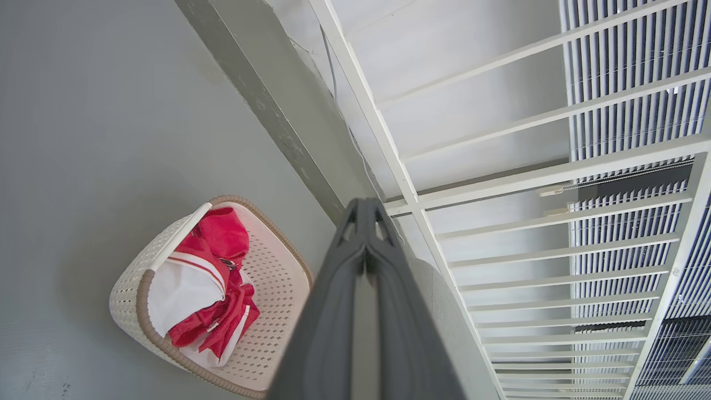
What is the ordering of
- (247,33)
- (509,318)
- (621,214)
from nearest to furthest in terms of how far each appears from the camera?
(247,33) < (621,214) < (509,318)

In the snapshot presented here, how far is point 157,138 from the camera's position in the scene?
18.48 inches

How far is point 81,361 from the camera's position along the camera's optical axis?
31.5 centimetres

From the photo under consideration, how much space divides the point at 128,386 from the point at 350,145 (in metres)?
0.864

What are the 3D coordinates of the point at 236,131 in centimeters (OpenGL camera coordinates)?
(-27.8, 14.0, -63.7)

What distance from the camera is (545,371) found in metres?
1.481

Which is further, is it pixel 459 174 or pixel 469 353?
pixel 459 174

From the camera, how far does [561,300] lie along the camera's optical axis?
1171mm

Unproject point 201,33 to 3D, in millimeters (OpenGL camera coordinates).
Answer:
(-342, 351, -590)

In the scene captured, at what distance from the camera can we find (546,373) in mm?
1485

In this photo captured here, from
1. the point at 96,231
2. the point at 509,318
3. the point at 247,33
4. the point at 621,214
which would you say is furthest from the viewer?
the point at 509,318

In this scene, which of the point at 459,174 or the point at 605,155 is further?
the point at 459,174

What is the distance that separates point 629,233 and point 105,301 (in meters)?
1.432

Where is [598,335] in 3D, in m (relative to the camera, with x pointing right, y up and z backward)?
(1.114, -0.666, -1.184)

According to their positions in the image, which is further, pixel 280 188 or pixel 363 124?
pixel 363 124

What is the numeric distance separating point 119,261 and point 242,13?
591mm

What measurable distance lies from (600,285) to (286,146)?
134.4cm

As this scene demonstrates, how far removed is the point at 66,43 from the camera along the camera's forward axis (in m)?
0.373

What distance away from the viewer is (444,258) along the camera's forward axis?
45.70 inches

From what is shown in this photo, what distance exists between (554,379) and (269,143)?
1989 mm

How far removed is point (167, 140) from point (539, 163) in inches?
46.91

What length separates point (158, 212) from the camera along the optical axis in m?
0.443

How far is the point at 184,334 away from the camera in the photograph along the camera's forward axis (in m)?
0.407
